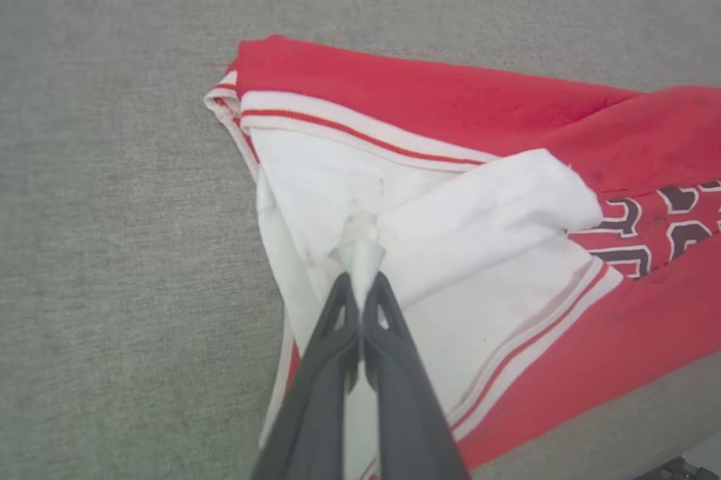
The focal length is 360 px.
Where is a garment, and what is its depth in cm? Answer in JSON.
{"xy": [540, 186], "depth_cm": 16.5}
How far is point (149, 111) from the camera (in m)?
0.153
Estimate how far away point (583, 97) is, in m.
0.201
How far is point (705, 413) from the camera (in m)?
0.197
